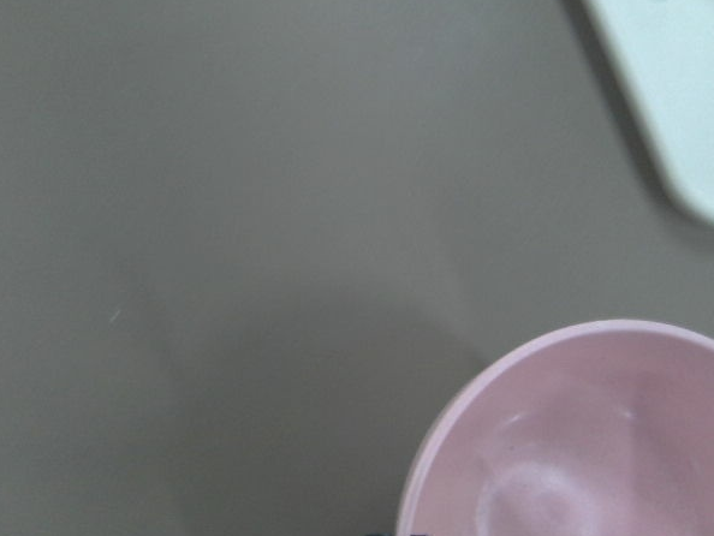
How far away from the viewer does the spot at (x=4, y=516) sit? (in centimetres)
Roughly 22.9 centimetres
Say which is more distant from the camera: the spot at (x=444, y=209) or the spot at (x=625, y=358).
The spot at (x=444, y=209)
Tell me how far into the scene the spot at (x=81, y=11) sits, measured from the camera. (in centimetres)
Roughly 26.3 centimetres
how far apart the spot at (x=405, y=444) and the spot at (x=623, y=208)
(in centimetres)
Roughly 15.5 centimetres
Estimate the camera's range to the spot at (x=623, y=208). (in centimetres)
Roughly 27.4 centimetres
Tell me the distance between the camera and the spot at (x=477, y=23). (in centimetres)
Roughly 28.2 centimetres
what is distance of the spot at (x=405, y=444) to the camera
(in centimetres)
Roughly 24.7 centimetres
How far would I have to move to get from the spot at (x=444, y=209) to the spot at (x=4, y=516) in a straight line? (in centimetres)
Roughly 23.0 centimetres
